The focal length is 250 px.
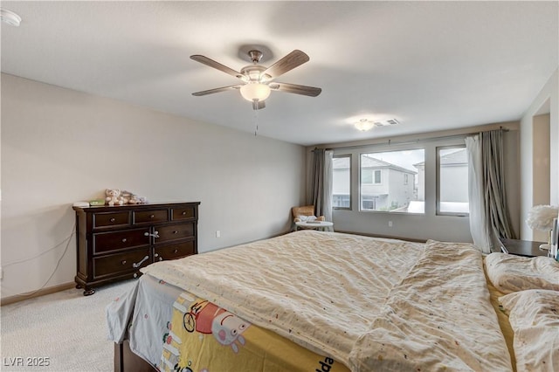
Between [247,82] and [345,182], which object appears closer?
[247,82]

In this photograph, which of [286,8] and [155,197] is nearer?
[286,8]

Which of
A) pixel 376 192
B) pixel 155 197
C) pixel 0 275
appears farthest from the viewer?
pixel 376 192

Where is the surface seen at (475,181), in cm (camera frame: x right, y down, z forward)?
(366, -9, 467)

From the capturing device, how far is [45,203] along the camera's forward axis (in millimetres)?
2855

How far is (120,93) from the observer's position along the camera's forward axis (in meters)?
3.17

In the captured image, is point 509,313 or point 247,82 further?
point 247,82

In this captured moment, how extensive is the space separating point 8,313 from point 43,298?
354mm

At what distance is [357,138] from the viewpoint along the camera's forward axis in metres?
5.93

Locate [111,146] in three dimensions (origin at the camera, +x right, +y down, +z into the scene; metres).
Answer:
(-2.26, -0.53, 3.37)

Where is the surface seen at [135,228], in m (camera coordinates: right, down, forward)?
(-1.83, 0.54, 3.18)

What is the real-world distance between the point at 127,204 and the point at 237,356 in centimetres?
291

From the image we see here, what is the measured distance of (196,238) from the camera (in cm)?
387

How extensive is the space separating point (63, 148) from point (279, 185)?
4120 mm

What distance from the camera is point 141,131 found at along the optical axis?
3678mm

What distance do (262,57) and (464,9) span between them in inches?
58.3

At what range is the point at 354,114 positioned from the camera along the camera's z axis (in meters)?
3.98

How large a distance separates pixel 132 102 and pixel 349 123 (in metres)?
3.47

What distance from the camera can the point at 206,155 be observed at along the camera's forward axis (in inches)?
179

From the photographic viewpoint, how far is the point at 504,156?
14.8ft

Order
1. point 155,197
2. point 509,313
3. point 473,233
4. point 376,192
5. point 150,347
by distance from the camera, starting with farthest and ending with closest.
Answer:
1. point 376,192
2. point 473,233
3. point 155,197
4. point 150,347
5. point 509,313

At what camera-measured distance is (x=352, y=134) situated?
17.8 feet

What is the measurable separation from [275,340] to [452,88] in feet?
10.9
